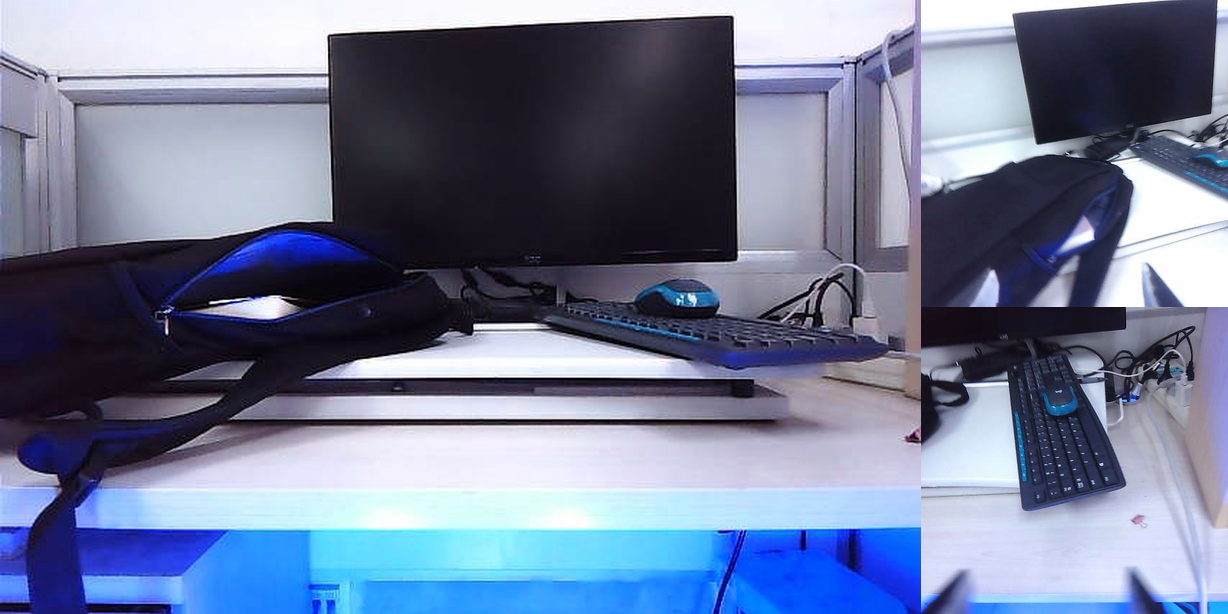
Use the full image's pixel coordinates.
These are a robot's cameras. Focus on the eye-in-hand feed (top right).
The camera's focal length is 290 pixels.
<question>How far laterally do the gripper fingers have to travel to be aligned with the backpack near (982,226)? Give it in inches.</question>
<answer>Approximately 7.0 inches to the left.</answer>
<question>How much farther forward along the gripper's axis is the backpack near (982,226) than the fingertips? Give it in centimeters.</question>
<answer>About 29.3 centimeters.</answer>
